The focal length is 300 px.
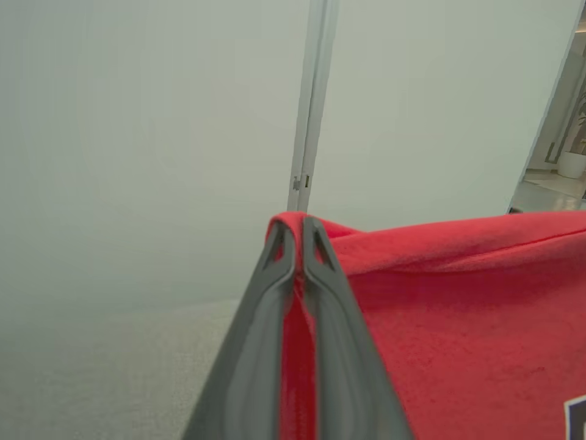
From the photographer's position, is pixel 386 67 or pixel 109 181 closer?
pixel 109 181

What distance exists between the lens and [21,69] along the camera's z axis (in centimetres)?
44.4

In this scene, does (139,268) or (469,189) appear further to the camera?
(469,189)

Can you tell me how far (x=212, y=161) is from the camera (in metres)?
0.63

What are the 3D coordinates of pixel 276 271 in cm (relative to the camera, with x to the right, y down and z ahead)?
(-0.5, 1.3, 7.9)

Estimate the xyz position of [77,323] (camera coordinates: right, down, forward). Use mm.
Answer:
(-290, 139, 391)

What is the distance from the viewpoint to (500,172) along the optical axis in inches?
41.67

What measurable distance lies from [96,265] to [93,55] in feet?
1.32

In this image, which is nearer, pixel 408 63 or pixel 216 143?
pixel 216 143

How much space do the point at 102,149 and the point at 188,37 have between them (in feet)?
0.86

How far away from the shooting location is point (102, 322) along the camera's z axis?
0.40 m

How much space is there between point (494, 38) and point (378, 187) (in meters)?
0.55

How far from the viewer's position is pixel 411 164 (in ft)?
2.87

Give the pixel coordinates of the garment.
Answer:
[478, 294]

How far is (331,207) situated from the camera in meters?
0.82

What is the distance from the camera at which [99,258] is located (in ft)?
1.99

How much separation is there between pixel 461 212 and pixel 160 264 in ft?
3.21

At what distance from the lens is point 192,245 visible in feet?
2.24
